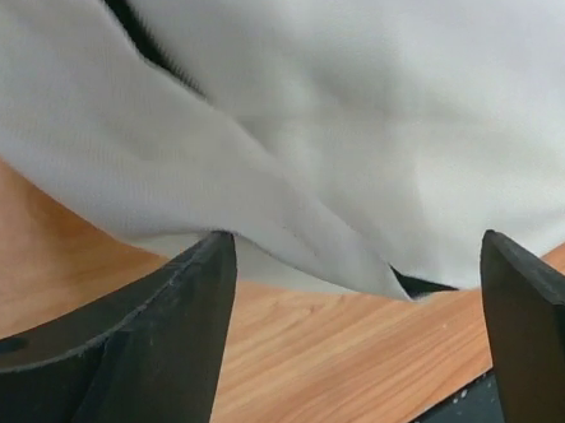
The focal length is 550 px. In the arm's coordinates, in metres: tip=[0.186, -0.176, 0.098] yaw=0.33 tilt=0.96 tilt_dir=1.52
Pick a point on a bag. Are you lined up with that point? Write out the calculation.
Bag: pixel (351, 61)
Spot straight below the gripper: (328, 231)
Offset right in the image ≈ 0.013 m
Offset up in the image ≈ 0.054 m
Image right, in the arm's axes = (cos(yaw), sin(yaw)) = (cos(0.33), sin(0.33)) = (0.946, 0.324)
Image up, in the arm's axes = (-sin(yaw), cos(yaw)) = (-0.324, 0.946)
Move = offset right × image right + offset up × image up = 0.013 × (0.946, 0.324) + 0.054 × (-0.324, 0.946) = (-0.005, 0.055) m
Goal = tip + move = (0.186, -0.176) + (-0.005, 0.055) = (0.181, -0.121) m
Length of the move = √((-0.005)² + 0.055²) = 0.055 m
Lined up (within 0.02 m)? 0.055 ≥ 0.02, so no
